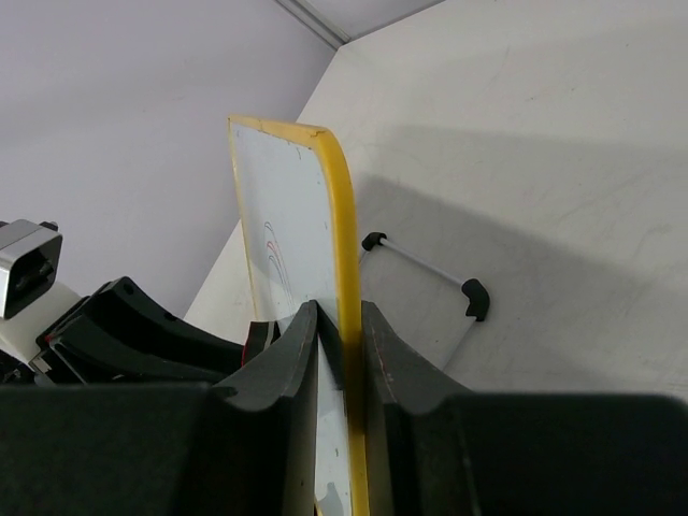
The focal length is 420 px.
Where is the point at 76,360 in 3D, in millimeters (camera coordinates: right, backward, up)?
(-147, -227, -53)

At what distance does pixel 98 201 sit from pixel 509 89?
74.2 cm

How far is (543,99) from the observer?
272 millimetres

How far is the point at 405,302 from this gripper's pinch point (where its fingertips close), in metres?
0.154

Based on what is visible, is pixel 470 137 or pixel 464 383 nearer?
pixel 464 383

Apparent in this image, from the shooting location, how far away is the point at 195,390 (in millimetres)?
35

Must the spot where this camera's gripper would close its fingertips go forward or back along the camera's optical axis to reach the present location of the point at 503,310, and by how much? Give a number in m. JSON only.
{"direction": "forward", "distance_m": 0.077}

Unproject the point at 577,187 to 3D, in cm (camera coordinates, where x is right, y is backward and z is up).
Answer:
(12.3, -22.1, 4.0)

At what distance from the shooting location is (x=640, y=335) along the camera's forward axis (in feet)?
0.546

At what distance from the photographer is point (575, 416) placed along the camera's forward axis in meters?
0.033

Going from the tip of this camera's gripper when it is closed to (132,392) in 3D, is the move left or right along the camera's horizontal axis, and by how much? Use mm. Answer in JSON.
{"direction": "left", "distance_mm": 16}

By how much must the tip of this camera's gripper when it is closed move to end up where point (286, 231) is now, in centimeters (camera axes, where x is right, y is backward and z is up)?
(-2.4, -3.2, 3.1)

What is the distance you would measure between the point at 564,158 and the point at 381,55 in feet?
1.327

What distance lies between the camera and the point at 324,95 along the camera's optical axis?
2.360 ft

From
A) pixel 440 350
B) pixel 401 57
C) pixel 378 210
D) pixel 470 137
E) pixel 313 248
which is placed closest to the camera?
pixel 313 248

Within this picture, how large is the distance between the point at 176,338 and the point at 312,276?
0.538ft

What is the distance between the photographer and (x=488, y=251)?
25.4 centimetres

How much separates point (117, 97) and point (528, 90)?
2.331 feet

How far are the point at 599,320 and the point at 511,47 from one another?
9.57 inches

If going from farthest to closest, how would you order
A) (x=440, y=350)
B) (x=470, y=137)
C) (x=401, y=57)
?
(x=401, y=57)
(x=470, y=137)
(x=440, y=350)

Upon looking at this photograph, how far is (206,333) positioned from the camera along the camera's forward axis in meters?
0.287

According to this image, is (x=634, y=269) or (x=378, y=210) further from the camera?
(x=378, y=210)

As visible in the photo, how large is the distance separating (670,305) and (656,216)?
43 millimetres

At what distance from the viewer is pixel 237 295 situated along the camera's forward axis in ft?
2.039

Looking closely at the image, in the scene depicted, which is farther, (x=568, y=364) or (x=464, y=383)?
(x=464, y=383)

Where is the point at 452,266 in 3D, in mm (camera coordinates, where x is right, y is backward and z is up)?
(70, -275, -1)

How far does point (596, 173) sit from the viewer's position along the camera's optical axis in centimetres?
21.5
